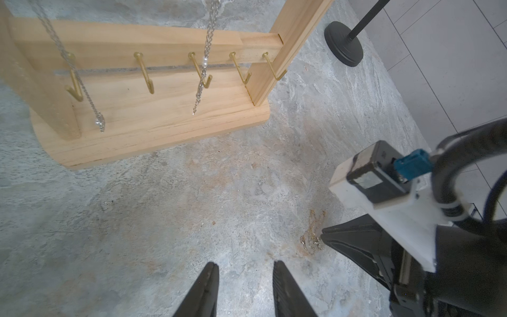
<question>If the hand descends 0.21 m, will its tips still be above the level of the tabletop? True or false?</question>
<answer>false</answer>
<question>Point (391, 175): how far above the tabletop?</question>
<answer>0.129 m</answer>
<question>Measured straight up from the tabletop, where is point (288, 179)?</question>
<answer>0.000 m</answer>
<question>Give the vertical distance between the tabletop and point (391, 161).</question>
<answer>0.129 m</answer>
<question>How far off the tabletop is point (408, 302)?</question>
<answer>0.100 m</answer>
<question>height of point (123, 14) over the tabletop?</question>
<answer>0.000 m</answer>
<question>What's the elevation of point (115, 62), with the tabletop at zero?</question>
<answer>0.078 m</answer>
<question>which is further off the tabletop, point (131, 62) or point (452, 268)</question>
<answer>point (452, 268)</answer>
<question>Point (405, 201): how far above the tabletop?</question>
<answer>0.129 m</answer>
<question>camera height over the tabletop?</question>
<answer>0.200 m</answer>
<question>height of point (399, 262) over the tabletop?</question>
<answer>0.095 m</answer>
